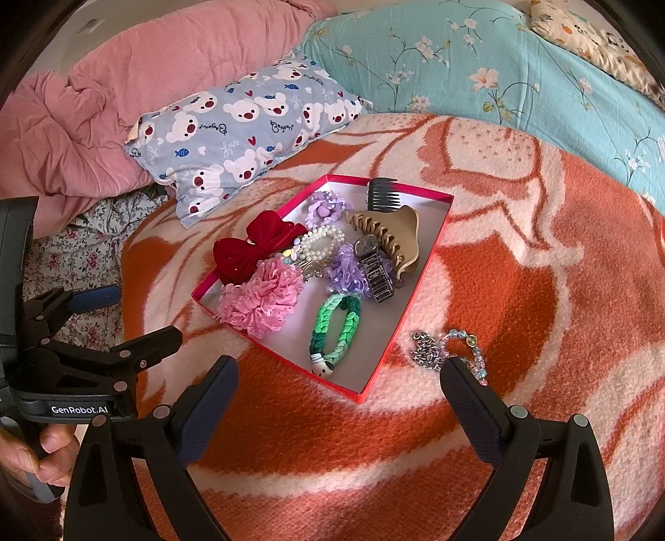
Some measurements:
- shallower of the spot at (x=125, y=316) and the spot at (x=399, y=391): the spot at (x=399, y=391)
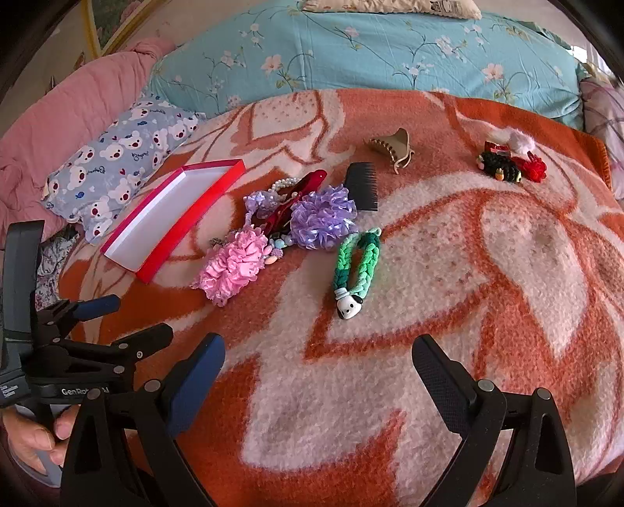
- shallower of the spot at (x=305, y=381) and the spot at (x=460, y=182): the spot at (x=305, y=381)
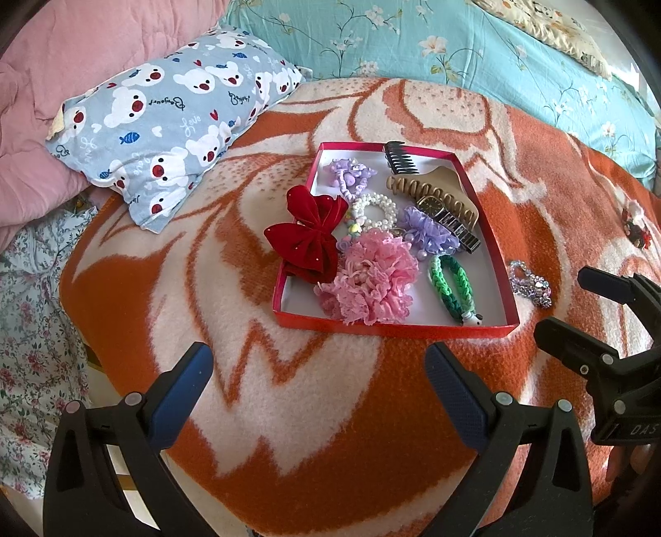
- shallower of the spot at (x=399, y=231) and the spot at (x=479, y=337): the spot at (x=479, y=337)
